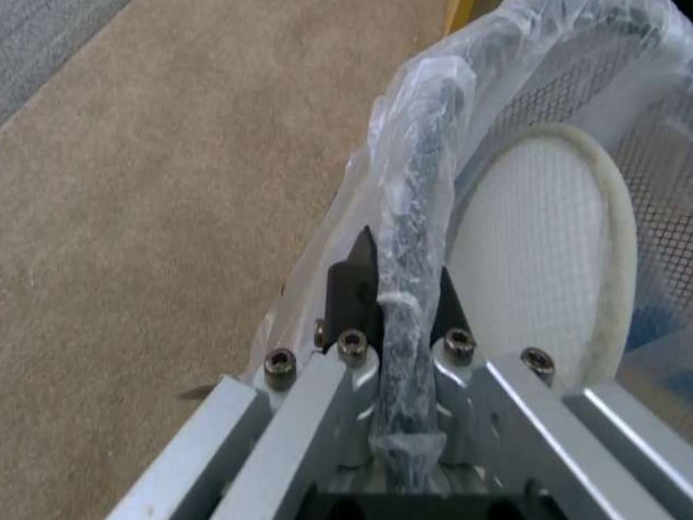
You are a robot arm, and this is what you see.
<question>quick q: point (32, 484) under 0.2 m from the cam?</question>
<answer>No</answer>
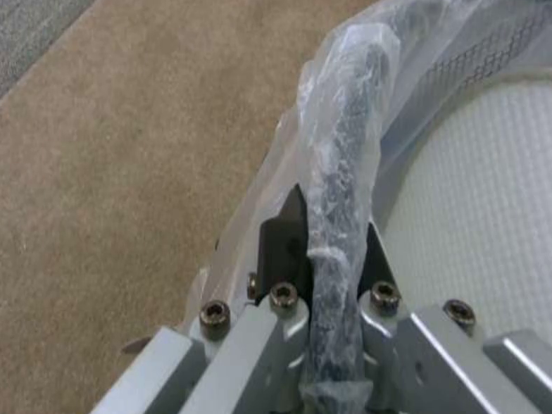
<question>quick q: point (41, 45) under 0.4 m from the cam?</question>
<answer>No</answer>
